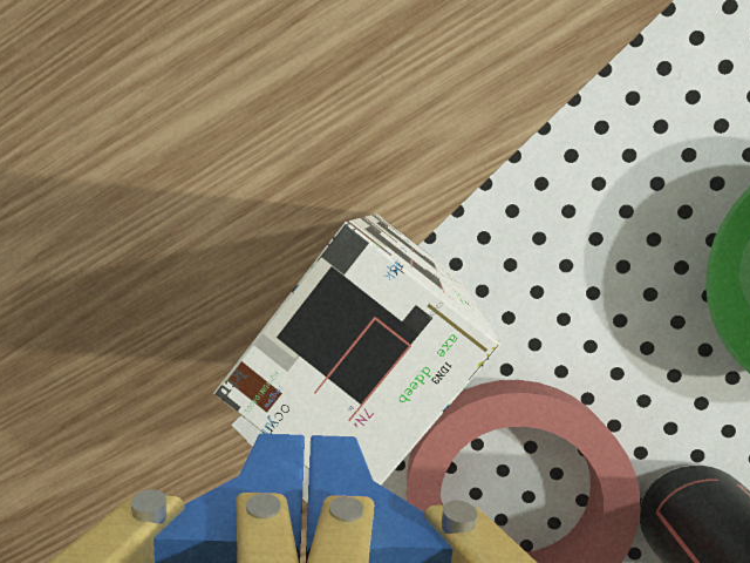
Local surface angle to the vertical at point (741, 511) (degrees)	0 degrees
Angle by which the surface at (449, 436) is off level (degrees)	0 degrees
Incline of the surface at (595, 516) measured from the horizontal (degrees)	89 degrees
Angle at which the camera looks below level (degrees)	83 degrees
